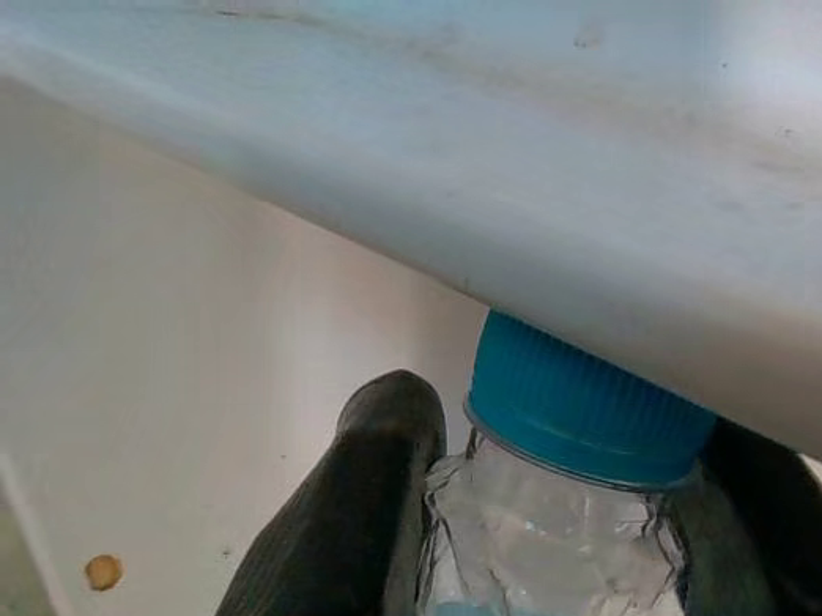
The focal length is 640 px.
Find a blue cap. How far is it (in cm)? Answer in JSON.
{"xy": [586, 407], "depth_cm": 7.2}
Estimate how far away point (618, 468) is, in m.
0.072
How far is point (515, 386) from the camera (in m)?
0.071
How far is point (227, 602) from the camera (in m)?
0.066
